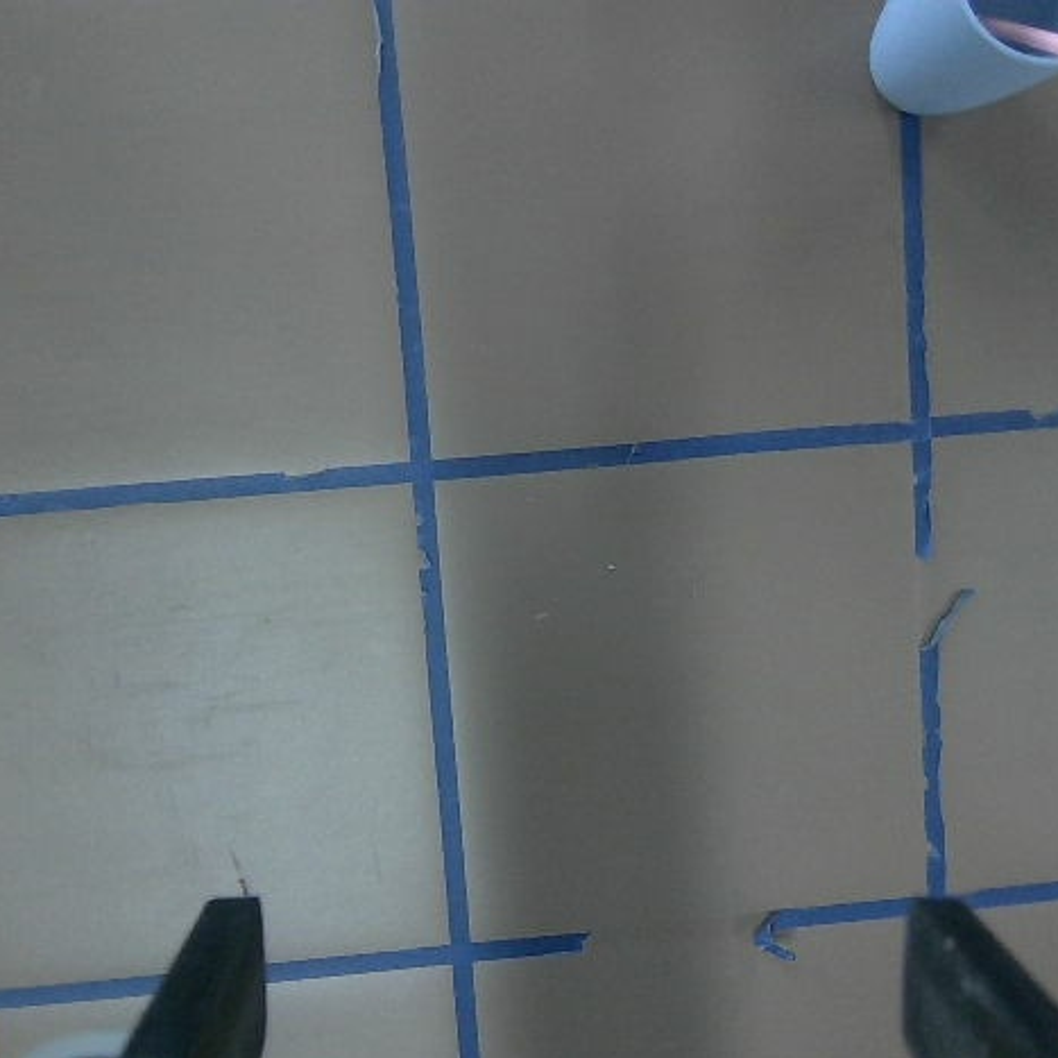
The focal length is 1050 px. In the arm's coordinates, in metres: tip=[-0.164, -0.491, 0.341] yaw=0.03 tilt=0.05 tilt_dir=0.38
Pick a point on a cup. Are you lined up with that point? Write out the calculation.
Cup: pixel (977, 50)
Going straight down, the gripper lands at: (489, 602)
Error right in the image ≈ 0.185 m
Error up in the image ≈ 0.223 m
Image right, in the arm's axes = (cos(yaw), sin(yaw)) = (cos(0.03), sin(0.03)) = (1.000, 0.030)
Image up, in the arm's axes = (-sin(yaw), cos(yaw)) = (-0.030, 1.000)
Move = error right × image right + error up × image up = 0.185 × (1.000, 0.030) + 0.223 × (-0.030, 1.000) = (0.178, 0.229) m
New position = tip + move = (-0.164, -0.491) + (0.178, 0.229) = (0.014, -0.262) m
Distance to move = √(0.178² + 0.229²) = 0.290 m
Lined up (within 0.02 m)? 0.290 ≥ 0.02, so no
